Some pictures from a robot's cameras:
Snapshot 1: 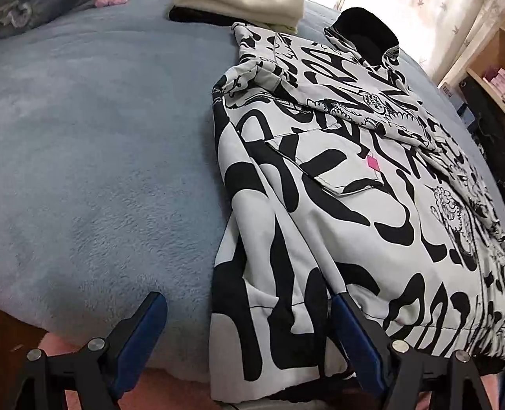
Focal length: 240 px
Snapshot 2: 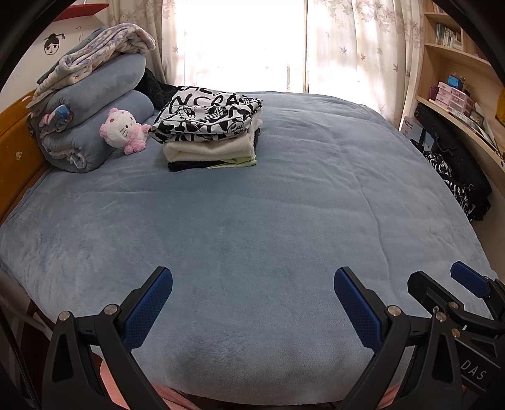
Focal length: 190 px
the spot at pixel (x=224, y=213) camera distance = 40.7 centimeters
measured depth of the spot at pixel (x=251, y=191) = 45.7 centimeters
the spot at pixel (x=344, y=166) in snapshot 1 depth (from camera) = 17.8 centimeters
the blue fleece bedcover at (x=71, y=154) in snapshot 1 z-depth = 14.8 centimeters
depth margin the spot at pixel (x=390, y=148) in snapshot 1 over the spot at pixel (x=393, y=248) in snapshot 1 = 15.0 centimeters
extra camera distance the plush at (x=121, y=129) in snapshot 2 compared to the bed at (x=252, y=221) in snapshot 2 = 16.0 centimeters
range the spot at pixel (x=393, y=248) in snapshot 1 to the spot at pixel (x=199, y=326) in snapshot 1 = 12.8 centimeters
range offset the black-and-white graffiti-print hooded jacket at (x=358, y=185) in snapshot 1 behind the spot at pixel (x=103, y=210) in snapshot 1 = 3.3 centimeters
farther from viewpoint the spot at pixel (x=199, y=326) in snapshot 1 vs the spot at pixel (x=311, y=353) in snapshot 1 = the spot at pixel (x=199, y=326) in snapshot 1
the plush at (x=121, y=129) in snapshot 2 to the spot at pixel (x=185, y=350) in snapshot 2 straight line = 72.4 centimeters
